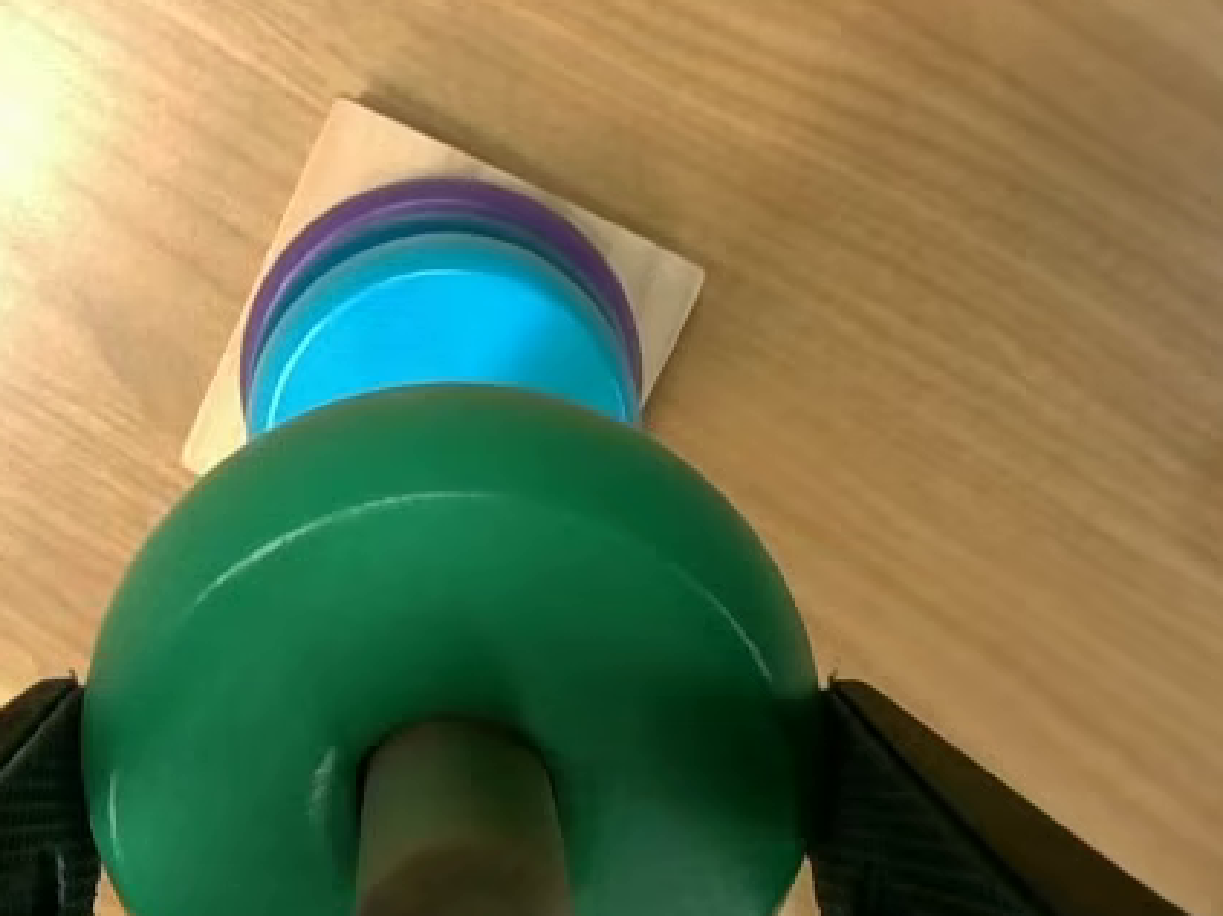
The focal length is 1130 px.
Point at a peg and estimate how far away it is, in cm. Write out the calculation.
Position in the image: (464, 882)
Edges: (357, 871), (568, 871)
Size in the image = 568 - 357 = 211 px
True size: about 1.3 cm
Distance from the camera = focal length * true size / size in the image = 1130 * 1.3 / 211 = 7.0 cm
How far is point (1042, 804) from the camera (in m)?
0.277
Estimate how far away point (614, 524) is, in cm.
7.9
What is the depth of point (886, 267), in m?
0.249
